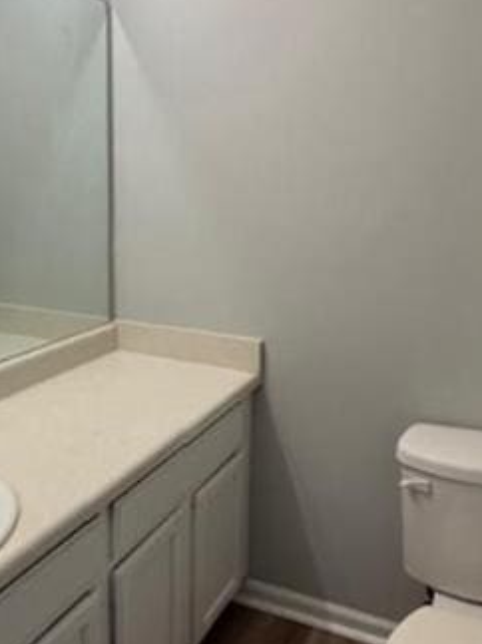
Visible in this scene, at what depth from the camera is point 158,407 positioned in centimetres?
177

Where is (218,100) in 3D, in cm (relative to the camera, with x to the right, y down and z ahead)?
(-7, -68, 191)

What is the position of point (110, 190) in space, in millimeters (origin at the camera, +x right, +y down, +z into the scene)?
(-428, -450, 2158)

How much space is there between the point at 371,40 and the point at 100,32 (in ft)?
2.96

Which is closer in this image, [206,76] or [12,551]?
[12,551]

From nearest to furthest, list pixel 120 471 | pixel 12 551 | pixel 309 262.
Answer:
pixel 12 551 < pixel 120 471 < pixel 309 262

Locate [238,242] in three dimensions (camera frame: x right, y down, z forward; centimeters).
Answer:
(0, -26, 199)

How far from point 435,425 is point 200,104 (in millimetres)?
1161

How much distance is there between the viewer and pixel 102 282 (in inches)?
86.9

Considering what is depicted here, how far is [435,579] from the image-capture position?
5.61 ft

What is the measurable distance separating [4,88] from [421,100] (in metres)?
1.17

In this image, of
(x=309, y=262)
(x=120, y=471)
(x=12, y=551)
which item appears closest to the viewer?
(x=12, y=551)

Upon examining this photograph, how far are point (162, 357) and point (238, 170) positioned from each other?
67 cm

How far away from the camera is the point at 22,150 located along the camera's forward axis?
192cm

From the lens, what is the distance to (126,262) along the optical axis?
2199mm

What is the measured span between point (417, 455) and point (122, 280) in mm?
1117

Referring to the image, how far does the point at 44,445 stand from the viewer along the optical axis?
1570 millimetres

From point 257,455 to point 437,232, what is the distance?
900mm

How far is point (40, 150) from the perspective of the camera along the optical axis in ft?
6.45

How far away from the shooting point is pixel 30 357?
1.94m

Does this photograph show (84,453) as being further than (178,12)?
No

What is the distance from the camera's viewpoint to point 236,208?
6.43 feet

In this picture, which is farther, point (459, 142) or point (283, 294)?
point (283, 294)
